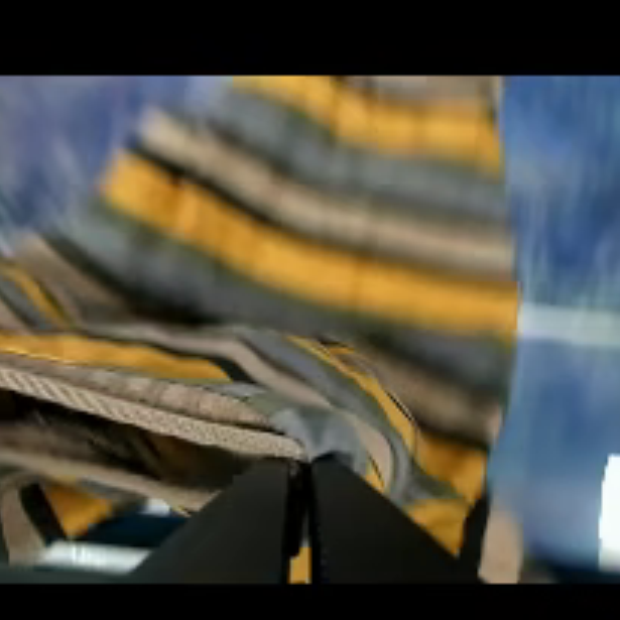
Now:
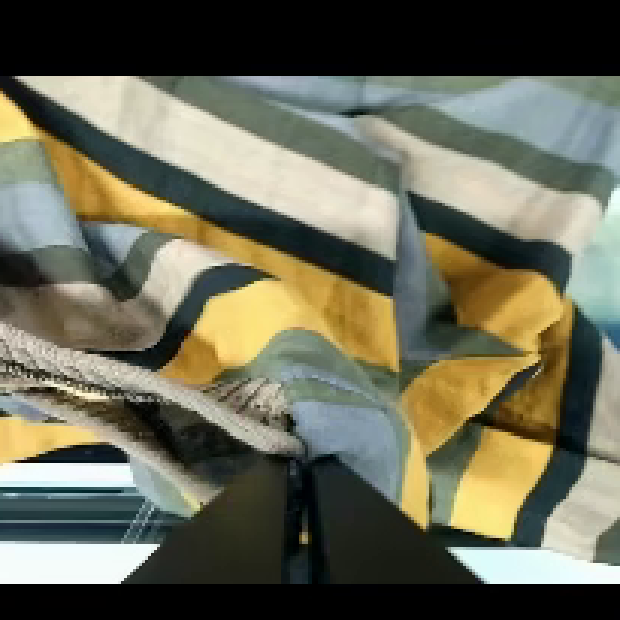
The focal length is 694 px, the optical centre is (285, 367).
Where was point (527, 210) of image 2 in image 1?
[448, 405]
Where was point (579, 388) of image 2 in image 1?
[479, 530]
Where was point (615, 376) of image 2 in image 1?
[504, 524]
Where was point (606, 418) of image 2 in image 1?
[498, 554]
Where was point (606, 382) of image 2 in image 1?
[498, 528]
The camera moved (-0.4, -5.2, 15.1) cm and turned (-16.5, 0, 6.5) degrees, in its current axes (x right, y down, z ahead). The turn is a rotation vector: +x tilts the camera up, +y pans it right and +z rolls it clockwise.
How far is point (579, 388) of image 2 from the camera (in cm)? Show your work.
Match in image 1: (479, 530)
Lens distortion: small
Corrected for the turn = (479, 530) rotated by (16.5, 0, -6.5) degrees = (481, 305)
Parallax in x = 481 − 579 = -98 px
Pixels from centre = 481 − 285 = 196 px
Depth = (focal length × move right − pixels from centre × move ahead) / parallax = (694 × (-0.4) − 196 × 15.1) / (-98) = (-277.6 − 2959.6) / (-98) = -3237.2 / (-98) = 33.0 cm
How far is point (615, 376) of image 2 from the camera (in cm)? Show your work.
Match in image 1: (504, 524)
Lens distortion: small
Corrected for the turn = (504, 524) rotated by (16.5, 0, -6.5) degrees = (505, 297)
Parallax in x = 505 − 615 = -110 px
Pixels from centre = 505 − 285 = 220 px
Depth = (focal length × move right − pixels from centre × move ahead) / parallax = (694 × (-0.4) − 220 × 15.1) / (-110) = (-277.6 − 3322) / (-110) = -3599.6 / (-110) = 32.7 cm
